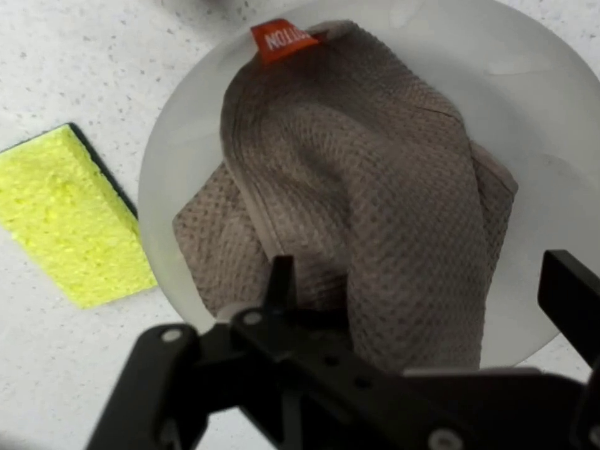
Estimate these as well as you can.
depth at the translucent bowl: 6.9 in
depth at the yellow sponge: 10.7 in
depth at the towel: 6.5 in
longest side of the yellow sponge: 4.3 in
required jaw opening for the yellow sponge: 2.8 in
